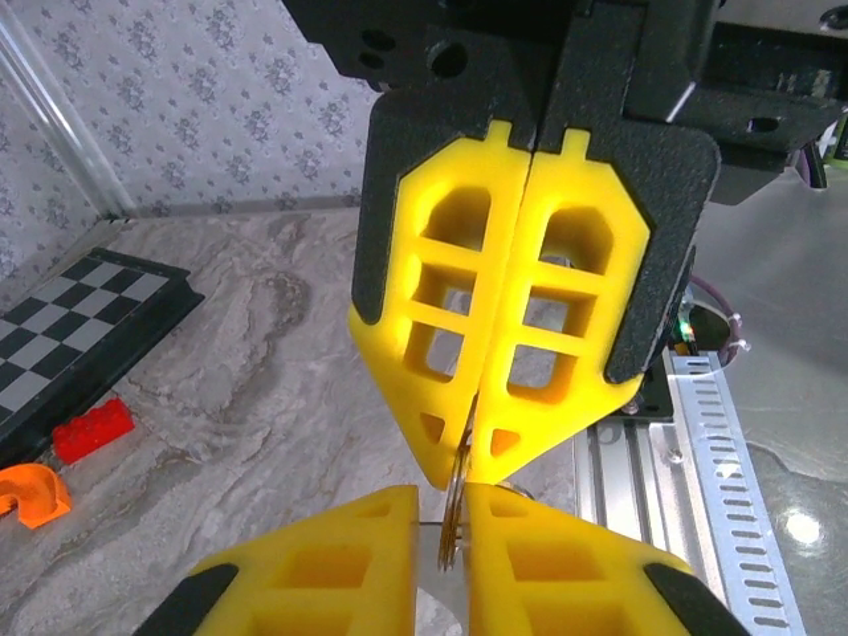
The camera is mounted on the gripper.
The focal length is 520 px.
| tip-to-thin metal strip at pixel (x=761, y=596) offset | 21 centimetres to the right; 23 centimetres down; 15 centimetres forward |
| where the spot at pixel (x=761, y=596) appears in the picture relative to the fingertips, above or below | below |
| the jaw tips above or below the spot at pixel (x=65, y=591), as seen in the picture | above |
